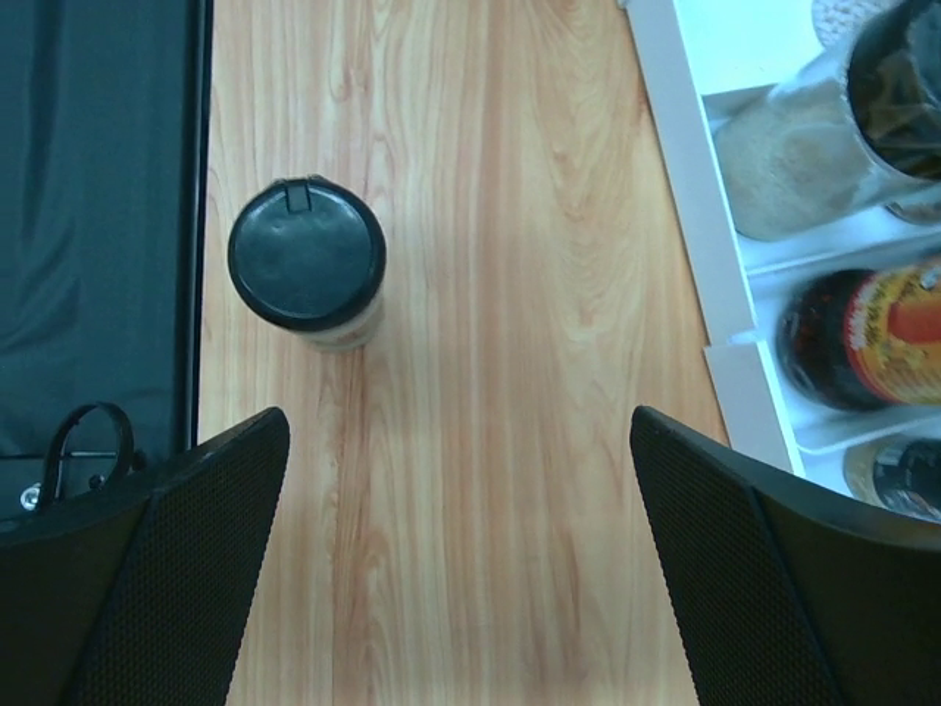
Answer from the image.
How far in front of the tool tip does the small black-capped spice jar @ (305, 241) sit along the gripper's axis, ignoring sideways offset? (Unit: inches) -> The small black-capped spice jar @ (305, 241): 1.4 inches.
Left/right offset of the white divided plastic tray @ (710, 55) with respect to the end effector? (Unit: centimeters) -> About 12.3 centimeters to the right, I think.
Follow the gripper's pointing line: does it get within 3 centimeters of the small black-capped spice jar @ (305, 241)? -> No
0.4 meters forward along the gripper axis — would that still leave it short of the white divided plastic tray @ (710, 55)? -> No
